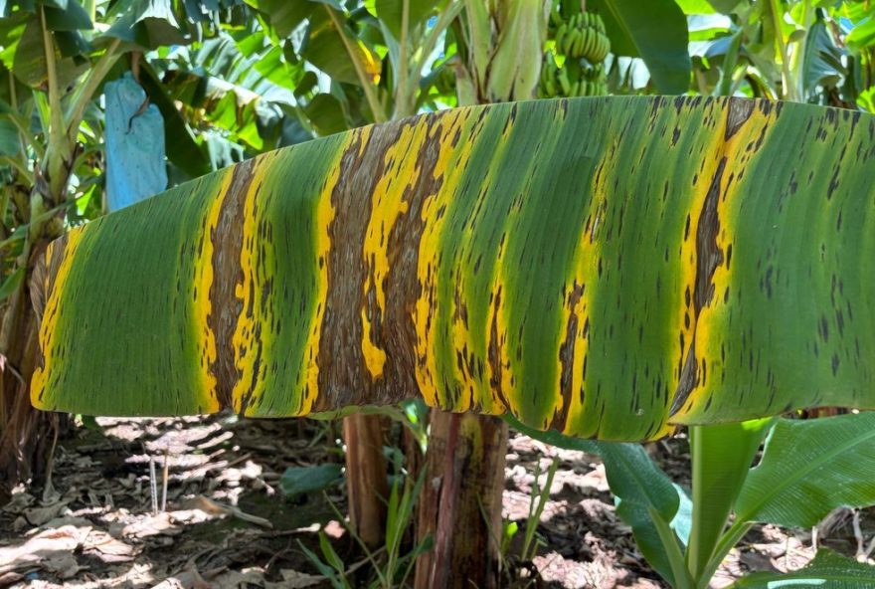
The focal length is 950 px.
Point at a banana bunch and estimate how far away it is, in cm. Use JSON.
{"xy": [570, 81], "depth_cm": 378.9}
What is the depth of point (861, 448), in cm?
285.1
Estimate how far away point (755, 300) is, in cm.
178.0
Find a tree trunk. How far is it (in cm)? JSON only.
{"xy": [366, 477], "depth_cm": 408.3}
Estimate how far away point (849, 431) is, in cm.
290.8
